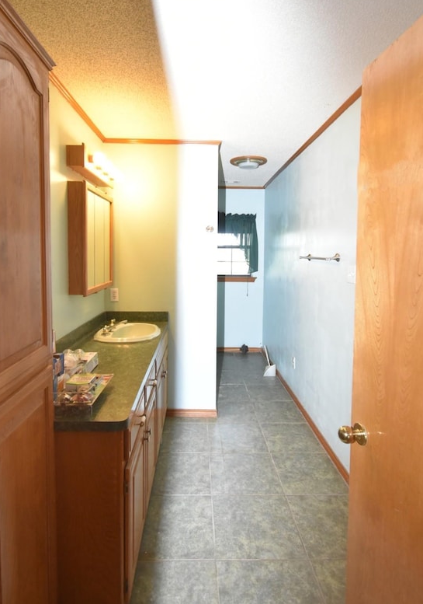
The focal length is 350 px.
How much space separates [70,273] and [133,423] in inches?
44.6

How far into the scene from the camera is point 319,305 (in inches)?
112

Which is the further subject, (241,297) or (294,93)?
(241,297)

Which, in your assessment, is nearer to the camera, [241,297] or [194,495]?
[194,495]

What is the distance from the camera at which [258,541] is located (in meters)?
1.87

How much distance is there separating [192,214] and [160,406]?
1570mm

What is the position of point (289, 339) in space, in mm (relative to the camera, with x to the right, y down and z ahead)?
(817, 390, 3787)

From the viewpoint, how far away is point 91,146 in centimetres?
257

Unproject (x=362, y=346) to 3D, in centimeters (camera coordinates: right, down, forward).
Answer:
(43, 12, 102)

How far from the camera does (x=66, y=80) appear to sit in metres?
1.91

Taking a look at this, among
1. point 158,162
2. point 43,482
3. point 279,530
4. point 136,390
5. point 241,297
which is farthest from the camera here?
point 241,297

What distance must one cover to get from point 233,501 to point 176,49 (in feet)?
8.02

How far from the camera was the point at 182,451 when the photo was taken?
2650 mm

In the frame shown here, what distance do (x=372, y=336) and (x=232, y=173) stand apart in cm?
361

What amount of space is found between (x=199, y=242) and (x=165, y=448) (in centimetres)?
165

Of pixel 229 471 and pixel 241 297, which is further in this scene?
pixel 241 297

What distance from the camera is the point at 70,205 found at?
2114mm

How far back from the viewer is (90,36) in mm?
1526

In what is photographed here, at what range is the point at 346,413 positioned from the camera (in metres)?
2.34

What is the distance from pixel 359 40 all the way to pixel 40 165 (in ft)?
4.93

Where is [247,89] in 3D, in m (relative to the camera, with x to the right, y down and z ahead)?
(0.21, -1.23, 2.00)

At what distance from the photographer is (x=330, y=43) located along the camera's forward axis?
159 cm

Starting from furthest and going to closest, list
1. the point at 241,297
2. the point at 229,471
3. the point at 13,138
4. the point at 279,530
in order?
the point at 241,297 > the point at 229,471 > the point at 279,530 > the point at 13,138
